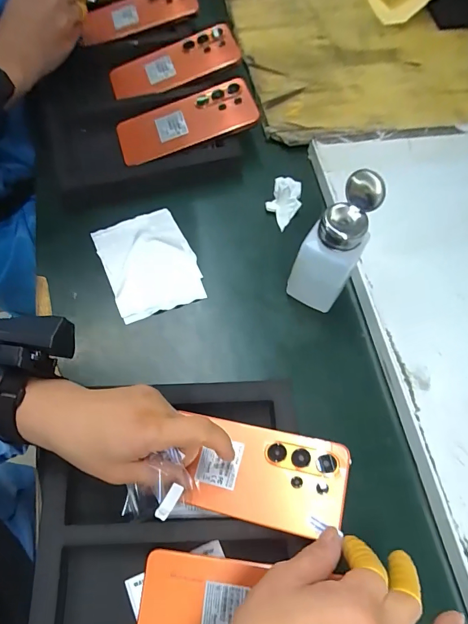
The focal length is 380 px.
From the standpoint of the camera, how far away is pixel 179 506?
0.971 feet

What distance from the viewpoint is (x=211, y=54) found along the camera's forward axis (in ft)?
1.852

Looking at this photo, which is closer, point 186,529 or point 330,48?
point 186,529

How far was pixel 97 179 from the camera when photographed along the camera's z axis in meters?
0.460

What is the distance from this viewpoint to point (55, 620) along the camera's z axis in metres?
0.236

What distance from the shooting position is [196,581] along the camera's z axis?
0.257 meters

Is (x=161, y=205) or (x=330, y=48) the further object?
(x=330, y=48)

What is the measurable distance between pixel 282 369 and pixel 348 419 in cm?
8.0

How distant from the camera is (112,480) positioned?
0.261m

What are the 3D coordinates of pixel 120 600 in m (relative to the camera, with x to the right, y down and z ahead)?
(-0.091, 0.233, 0.257)

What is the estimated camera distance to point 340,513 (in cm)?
26.9

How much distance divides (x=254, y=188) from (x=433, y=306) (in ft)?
0.804

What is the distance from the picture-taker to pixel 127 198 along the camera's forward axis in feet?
1.542

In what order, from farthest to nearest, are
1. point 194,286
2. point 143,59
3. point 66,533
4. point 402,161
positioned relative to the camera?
point 143,59, point 402,161, point 194,286, point 66,533

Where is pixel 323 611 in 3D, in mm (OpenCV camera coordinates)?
(50, 167, 183)

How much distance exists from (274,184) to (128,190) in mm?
177

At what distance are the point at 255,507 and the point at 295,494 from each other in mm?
34

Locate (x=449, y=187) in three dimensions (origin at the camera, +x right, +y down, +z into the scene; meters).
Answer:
(0.253, -0.136, 0.507)

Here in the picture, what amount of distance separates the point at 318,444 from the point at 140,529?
0.161m

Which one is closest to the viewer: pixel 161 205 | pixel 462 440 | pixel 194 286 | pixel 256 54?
pixel 462 440

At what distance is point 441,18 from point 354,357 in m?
0.606

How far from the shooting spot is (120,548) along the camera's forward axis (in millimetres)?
276

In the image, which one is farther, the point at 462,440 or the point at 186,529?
the point at 462,440
